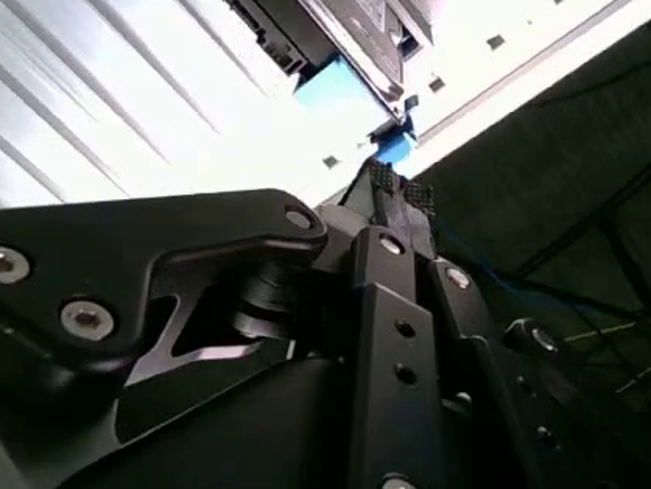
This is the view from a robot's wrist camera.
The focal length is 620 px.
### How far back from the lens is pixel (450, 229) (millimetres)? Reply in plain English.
The depth is 1352 millimeters.

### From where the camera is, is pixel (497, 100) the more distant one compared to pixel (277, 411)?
yes

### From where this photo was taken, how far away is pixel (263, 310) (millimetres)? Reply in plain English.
About 109 millimeters from the camera.

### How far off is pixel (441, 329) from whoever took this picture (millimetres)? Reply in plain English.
It's roughly 113 millimeters from the lens.

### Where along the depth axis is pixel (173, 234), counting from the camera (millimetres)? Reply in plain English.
Pixel (173, 234) sits about 94 millimeters away.

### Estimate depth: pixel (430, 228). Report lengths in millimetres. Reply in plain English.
147 millimeters.

